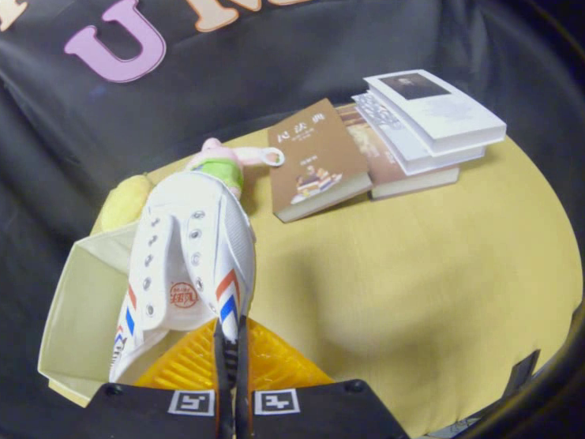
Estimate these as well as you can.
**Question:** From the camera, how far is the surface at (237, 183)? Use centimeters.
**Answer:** 44.4 centimeters.

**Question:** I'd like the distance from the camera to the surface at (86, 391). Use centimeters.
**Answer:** 18.0 centimeters.

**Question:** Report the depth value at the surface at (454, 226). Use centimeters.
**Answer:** 34.6 centimeters.

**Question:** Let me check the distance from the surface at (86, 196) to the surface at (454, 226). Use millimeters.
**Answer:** 1149 millimeters.

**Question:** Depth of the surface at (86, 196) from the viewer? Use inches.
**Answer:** 30.9 inches.

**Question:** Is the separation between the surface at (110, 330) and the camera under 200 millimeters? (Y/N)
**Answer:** N.

